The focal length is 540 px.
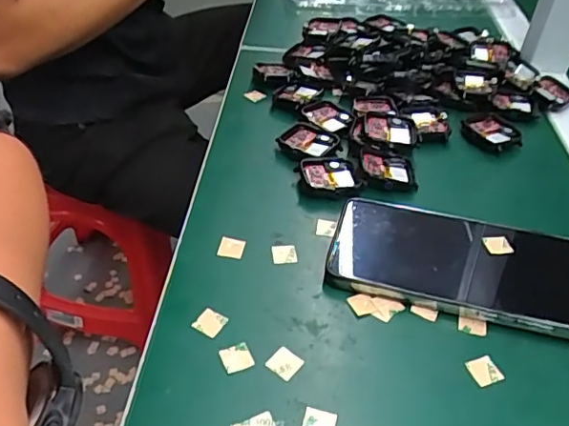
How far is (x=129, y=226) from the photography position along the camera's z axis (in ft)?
2.776

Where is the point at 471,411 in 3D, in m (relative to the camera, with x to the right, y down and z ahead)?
(0.094, 0.100, 0.273)

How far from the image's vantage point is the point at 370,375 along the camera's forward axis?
287 millimetres

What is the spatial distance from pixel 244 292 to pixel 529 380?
0.165 m

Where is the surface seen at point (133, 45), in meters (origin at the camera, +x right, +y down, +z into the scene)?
(-0.205, -0.228, 0.738)

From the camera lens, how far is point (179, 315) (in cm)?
31.5

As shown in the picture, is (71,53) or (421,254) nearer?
(421,254)

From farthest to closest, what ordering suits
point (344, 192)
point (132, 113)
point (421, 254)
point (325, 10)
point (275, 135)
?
point (132, 113), point (325, 10), point (275, 135), point (344, 192), point (421, 254)

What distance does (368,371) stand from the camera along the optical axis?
0.951ft

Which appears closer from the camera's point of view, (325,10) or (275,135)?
(275,135)

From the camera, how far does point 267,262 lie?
0.351 metres

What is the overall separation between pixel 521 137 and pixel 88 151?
22.13 inches

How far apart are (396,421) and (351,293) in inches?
3.27

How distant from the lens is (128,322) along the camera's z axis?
1035 millimetres

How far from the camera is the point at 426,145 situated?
1.461 ft

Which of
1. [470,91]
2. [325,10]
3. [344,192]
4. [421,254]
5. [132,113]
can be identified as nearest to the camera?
[421,254]

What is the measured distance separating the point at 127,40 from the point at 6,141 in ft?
1.528

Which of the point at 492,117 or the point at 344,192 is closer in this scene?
the point at 344,192

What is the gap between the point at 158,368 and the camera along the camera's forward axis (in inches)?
11.18

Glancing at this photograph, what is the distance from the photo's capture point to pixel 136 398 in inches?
10.62

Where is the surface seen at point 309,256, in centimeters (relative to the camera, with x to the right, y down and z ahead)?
(1.6, 2.9, 35.3)

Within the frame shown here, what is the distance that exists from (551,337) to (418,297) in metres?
0.075

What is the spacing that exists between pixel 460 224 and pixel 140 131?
51.2cm
